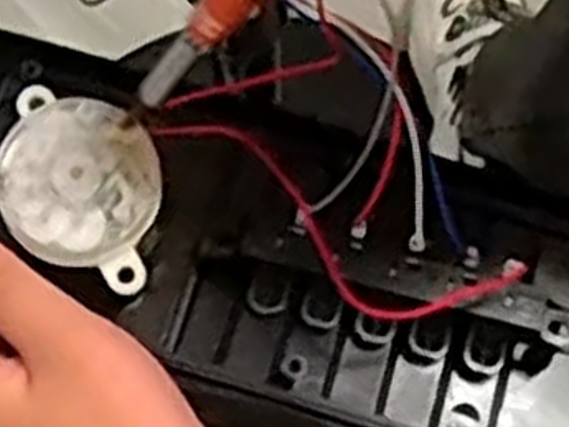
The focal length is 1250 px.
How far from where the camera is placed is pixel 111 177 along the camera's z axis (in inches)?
15.04

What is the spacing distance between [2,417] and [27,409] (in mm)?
10

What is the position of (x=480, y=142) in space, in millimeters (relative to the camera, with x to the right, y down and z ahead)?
(133, -48, 861)

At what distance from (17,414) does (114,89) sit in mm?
114

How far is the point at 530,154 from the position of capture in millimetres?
853

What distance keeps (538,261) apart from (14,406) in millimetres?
180

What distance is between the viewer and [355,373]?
409mm

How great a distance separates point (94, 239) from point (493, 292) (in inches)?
4.83

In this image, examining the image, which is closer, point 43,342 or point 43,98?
point 43,342

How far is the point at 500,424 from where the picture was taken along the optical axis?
405 millimetres

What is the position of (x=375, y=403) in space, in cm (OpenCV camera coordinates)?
(2.9, 6.2, 40.7)

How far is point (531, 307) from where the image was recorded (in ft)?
1.27

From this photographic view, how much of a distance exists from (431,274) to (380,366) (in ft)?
0.13

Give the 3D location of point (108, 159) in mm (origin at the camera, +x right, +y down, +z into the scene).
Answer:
(-54, -17, 383)

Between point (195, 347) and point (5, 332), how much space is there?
0.267 feet

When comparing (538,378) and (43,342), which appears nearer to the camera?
(43,342)

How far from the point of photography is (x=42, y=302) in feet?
1.21

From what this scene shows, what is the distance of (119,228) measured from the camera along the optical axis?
0.38 m

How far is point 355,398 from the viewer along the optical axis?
408 mm

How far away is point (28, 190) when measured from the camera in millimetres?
379
